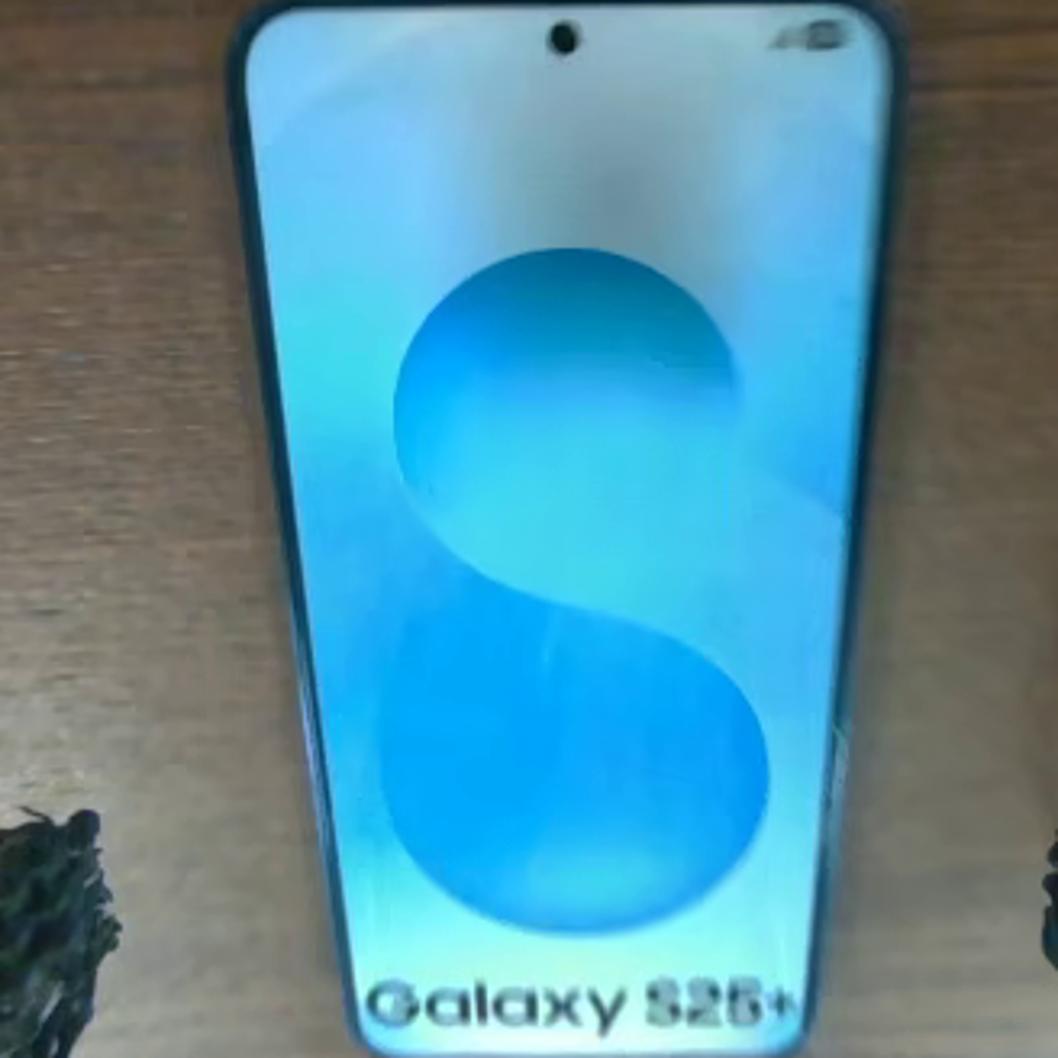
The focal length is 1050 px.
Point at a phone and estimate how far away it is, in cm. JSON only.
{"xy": [569, 175], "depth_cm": 12.1}
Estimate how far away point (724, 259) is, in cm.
12.4
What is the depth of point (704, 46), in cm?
11.6
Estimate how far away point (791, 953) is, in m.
0.163
